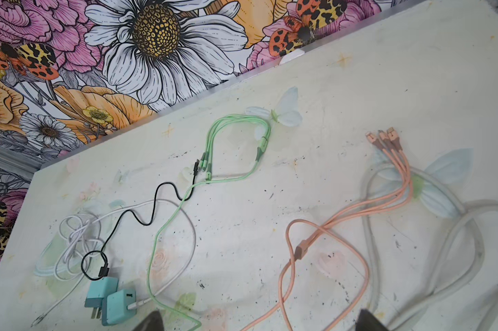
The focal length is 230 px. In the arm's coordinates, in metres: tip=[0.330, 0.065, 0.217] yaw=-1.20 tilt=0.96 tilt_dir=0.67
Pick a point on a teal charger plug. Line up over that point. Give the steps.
Teal charger plug: pixel (115, 313)
Spot straight below the gripper: (327, 311)
Offset right in the picture ≈ -0.316 m
Offset up in the picture ≈ -0.001 m
Picture right, in the arm's axes = (cos(yaw), sin(yaw)) = (cos(-1.20), sin(-1.20)) = (0.362, -0.932)
Picture up, in the arm's axes = (-sin(yaw), cos(yaw)) = (0.932, 0.362)
Move = offset right × picture right + offset up × picture up = -0.316 × (0.362, -0.932) + (-0.001) × (0.932, 0.362) = (-0.115, 0.294) m
Target = tip + move = (0.330, 0.065) + (-0.115, 0.294) = (0.215, 0.359) m
Length of the move = √((-0.115)² + 0.294²) = 0.316 m
Already lined up (within 0.02 m)? 0.316 ≥ 0.02, so no
